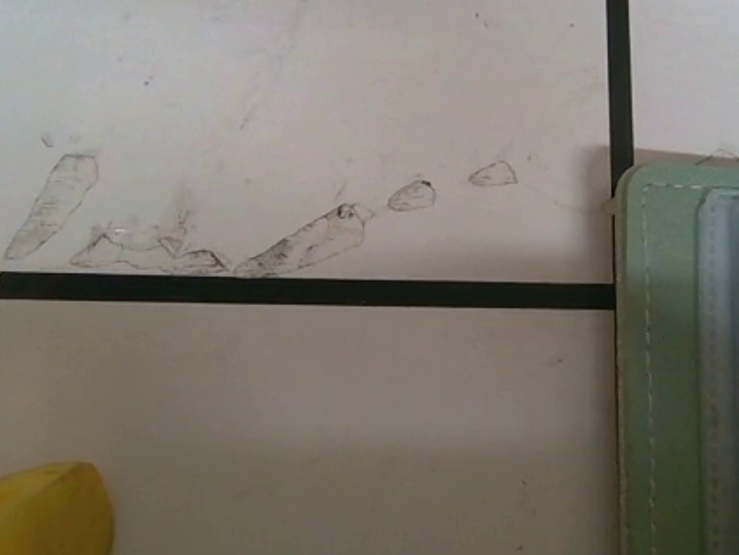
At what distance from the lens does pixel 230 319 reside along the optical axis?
10.3 centimetres

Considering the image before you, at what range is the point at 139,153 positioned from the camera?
4.16 inches

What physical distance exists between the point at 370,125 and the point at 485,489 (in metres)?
0.057

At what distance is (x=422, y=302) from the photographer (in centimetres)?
10.4

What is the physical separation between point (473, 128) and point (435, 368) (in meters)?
0.037

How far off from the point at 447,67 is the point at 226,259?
0.148 ft

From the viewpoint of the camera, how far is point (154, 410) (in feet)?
0.335

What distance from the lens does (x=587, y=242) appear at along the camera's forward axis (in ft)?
0.344

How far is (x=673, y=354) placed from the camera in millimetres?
100

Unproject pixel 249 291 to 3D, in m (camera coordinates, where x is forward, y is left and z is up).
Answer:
(0.104, 0.017, -0.002)

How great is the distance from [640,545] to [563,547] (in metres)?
0.011

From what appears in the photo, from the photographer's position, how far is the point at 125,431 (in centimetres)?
10.2

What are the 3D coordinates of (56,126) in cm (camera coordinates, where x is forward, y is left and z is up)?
(10.6, 4.6, 2.2)

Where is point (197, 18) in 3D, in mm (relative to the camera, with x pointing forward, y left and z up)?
(108, 26, 40)

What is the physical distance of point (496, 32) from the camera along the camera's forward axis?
0.108 metres

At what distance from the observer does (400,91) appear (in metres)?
0.107

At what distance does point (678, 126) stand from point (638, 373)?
1.59 inches

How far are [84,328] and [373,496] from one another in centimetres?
4.8
